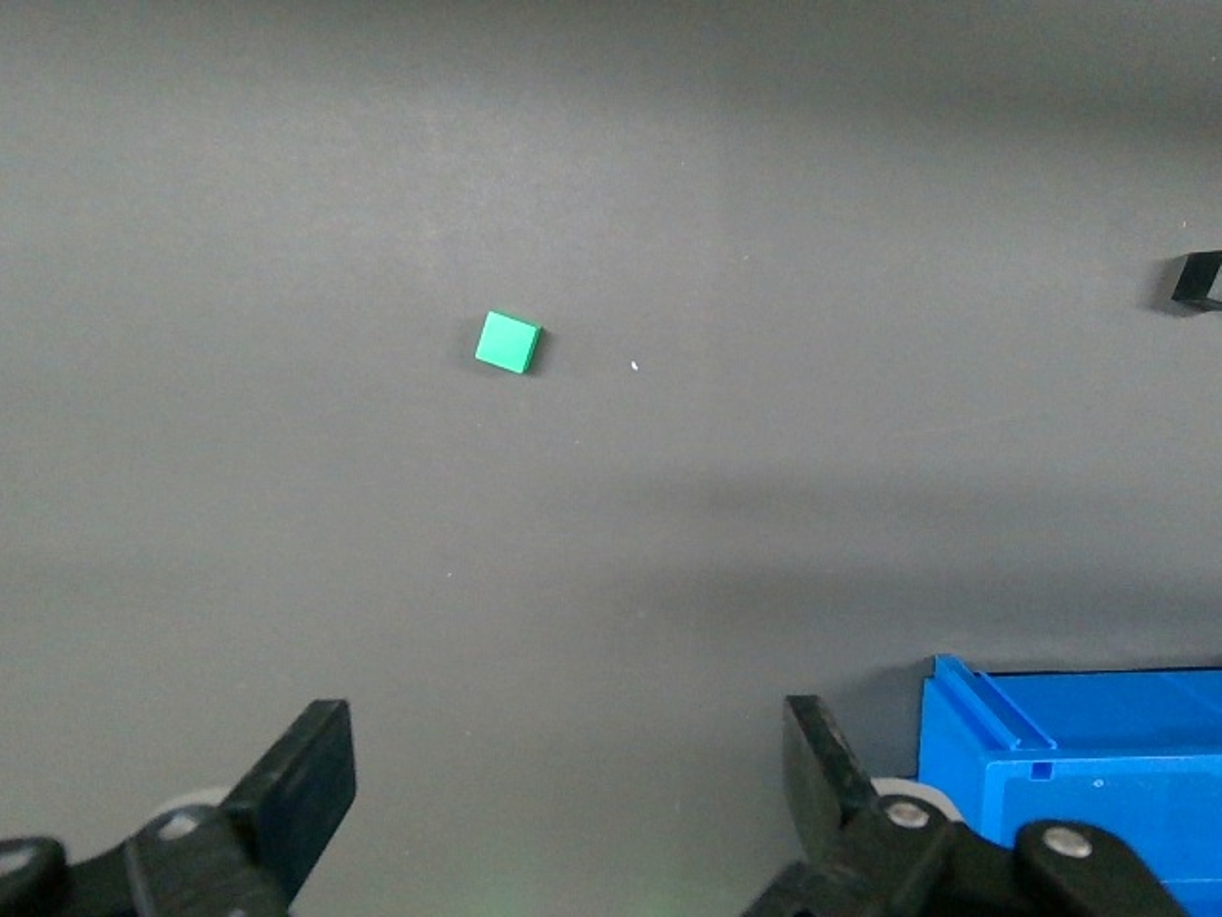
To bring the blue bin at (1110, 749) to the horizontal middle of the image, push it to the left.
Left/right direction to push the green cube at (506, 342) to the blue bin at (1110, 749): right.
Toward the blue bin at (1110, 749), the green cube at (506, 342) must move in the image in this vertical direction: down.
